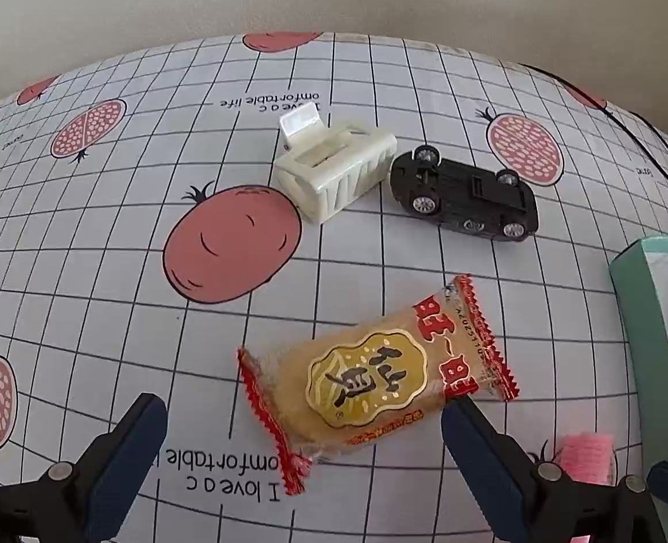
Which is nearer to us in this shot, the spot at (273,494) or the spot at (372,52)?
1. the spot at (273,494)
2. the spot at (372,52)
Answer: 1.
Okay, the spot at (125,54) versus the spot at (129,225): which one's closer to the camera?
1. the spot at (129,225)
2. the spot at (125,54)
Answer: 1.
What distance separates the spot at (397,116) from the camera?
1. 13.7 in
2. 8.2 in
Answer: 2.
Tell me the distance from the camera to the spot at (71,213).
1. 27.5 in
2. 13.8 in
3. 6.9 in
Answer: 3.
